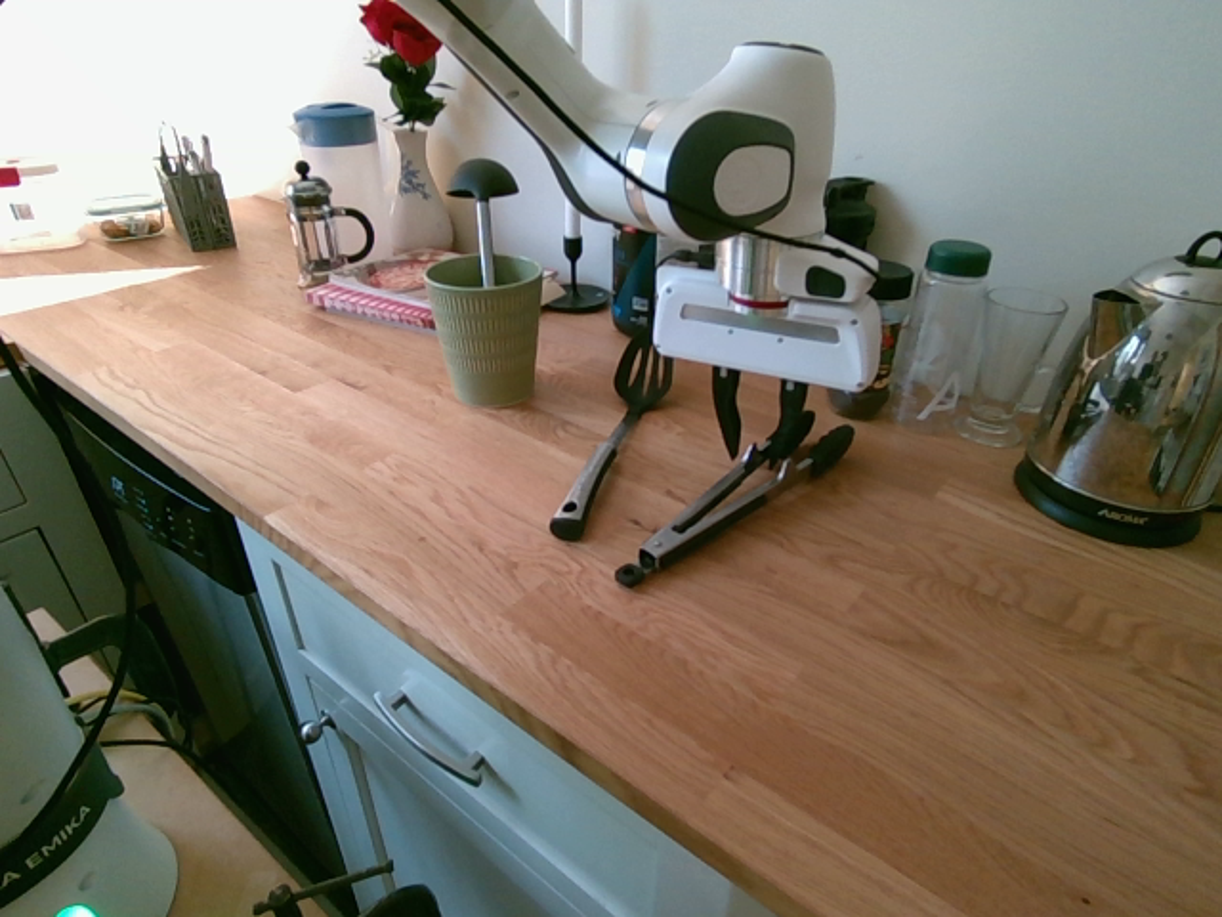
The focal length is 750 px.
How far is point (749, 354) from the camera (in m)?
0.652
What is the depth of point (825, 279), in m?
0.575
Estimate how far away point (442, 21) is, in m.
0.413
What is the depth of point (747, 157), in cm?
50.2
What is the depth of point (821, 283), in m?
0.577
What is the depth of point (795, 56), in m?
0.519
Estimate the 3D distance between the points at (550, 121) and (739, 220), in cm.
15.8
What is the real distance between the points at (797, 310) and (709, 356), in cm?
9.5
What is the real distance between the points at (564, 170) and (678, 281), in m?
0.140
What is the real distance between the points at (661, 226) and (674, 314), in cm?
14.7
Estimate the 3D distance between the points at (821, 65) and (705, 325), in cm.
21.7
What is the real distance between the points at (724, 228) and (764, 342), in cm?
14.3
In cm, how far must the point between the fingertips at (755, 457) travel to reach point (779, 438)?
4.3
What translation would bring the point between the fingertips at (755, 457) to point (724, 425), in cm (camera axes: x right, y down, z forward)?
-3.1, -3.0, -1.1
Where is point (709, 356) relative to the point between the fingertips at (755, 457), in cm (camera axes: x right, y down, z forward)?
-4.9, -9.0, -4.2
